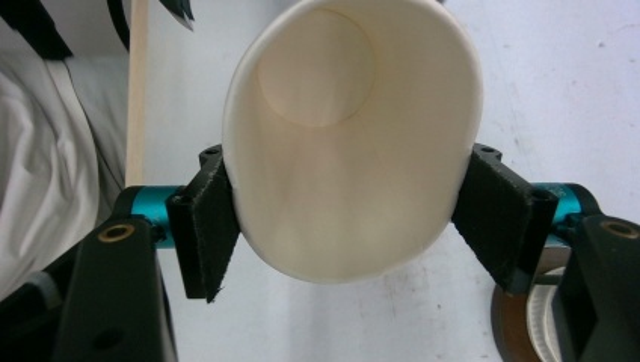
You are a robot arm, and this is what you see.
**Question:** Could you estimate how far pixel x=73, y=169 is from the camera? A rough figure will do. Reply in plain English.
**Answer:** Pixel x=73, y=169 sits about 28 centimetres away.

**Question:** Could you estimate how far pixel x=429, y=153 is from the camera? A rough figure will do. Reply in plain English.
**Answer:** Close to 12 centimetres.

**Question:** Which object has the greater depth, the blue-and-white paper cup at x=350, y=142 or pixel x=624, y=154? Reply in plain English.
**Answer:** Pixel x=624, y=154 is the farther one.

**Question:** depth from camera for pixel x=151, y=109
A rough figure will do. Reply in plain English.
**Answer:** It's roughly 24 centimetres from the lens.

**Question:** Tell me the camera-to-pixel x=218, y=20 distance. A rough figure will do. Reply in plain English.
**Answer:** Around 27 centimetres.

